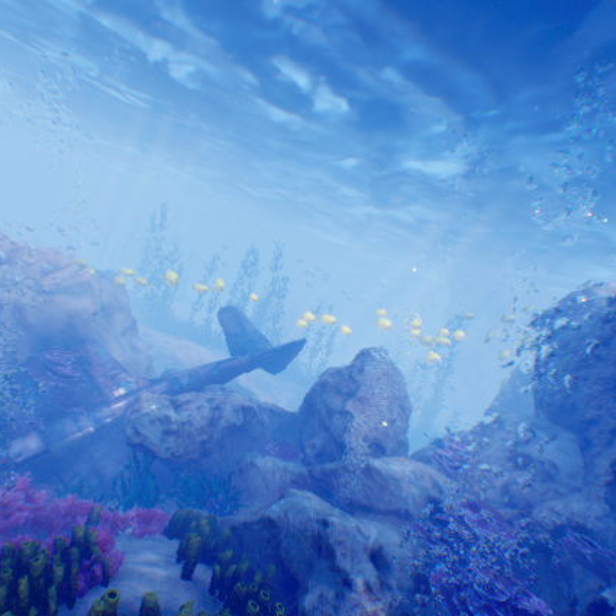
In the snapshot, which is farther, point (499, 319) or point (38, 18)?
point (499, 319)

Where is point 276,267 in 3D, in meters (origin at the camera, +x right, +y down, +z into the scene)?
(-2.34, -2.60, 32.44)

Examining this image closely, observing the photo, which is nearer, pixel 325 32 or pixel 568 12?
pixel 568 12

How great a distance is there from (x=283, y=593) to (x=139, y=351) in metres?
11.0

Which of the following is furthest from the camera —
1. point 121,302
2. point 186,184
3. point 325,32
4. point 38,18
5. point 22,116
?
point 186,184

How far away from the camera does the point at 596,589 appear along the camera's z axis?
586 centimetres

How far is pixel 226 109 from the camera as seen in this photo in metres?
23.1

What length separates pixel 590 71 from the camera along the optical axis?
1193 cm

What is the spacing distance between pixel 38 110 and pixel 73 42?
23016 millimetres

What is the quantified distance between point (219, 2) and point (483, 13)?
23.8 ft

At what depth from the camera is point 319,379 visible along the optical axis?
12.1 m

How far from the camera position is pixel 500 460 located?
34.7 ft

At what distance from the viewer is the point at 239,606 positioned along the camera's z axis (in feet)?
18.6

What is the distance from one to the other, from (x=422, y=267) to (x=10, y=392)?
166 feet

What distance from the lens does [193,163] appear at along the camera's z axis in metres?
39.6

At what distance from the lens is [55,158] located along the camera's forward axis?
3016 inches

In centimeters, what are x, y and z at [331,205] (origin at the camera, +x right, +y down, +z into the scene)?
(163, -781, 3786)

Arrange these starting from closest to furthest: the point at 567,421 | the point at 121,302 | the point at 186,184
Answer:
the point at 567,421, the point at 121,302, the point at 186,184

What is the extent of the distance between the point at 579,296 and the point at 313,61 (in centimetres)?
1051

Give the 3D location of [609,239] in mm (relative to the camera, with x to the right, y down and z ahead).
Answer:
(14115, -3004, 23714)

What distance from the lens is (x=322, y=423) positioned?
11664 millimetres

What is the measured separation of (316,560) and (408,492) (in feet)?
9.25
